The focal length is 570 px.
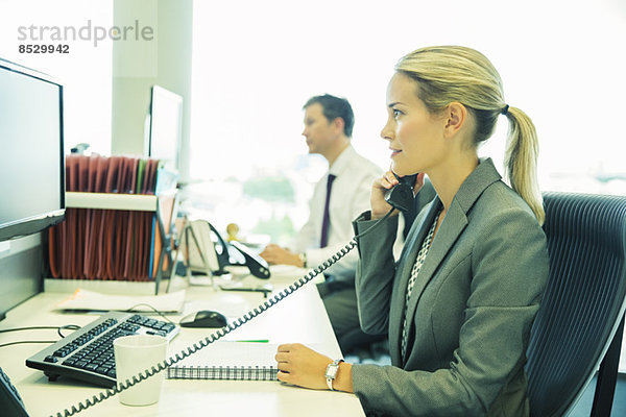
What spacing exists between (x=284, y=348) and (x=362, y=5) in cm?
300

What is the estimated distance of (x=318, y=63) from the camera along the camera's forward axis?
3635 millimetres

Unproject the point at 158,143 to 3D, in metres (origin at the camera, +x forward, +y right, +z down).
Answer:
(2.24, -0.61, -0.26)

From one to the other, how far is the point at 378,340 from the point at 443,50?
5.21 ft

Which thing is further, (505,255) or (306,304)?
(306,304)

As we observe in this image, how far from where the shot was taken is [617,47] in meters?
3.51

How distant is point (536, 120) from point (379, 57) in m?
1.06

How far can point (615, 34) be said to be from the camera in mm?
3506

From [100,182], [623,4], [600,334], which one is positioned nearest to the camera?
[600,334]

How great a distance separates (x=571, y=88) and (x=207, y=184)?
2369 mm

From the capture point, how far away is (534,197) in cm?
118

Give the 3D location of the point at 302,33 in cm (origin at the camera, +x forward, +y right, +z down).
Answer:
(362, -7, -111)

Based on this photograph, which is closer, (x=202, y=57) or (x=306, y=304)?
(x=306, y=304)

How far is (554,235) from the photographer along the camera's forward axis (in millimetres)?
1201

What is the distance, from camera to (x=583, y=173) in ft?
11.8

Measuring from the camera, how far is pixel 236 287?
1.92m

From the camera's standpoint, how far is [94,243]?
1.67 m

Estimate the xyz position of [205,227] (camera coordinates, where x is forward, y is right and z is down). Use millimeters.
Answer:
(1916, -362, 65)

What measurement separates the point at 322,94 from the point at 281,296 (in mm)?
2271

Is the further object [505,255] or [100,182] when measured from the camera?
[100,182]

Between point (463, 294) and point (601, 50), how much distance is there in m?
3.03

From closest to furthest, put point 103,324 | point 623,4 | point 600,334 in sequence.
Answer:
1. point 600,334
2. point 103,324
3. point 623,4

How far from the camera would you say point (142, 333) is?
1201 mm
